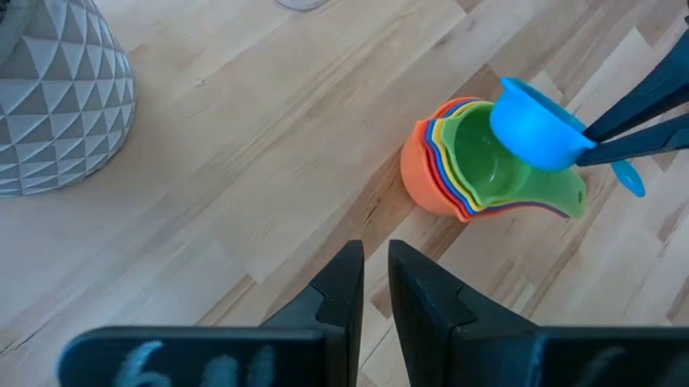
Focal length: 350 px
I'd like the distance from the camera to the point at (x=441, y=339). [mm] About 63 millimetres
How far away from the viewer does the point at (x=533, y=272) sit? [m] About 0.31 metres
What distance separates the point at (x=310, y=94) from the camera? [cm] About 27 centimetres
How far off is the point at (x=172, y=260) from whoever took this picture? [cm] About 23 centimetres
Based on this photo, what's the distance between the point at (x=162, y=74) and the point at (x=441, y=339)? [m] About 0.26 metres
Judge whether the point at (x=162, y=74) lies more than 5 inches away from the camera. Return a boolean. True
